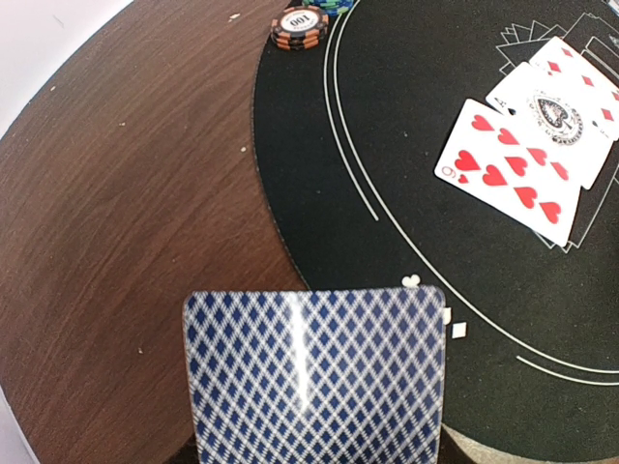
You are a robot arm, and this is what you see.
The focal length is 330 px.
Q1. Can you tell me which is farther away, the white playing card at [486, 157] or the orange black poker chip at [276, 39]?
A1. The orange black poker chip, by depth.

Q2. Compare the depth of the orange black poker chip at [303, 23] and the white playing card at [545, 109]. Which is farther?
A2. Looks like the orange black poker chip.

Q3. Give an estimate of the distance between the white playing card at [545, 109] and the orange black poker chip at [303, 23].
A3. About 17.2 cm.

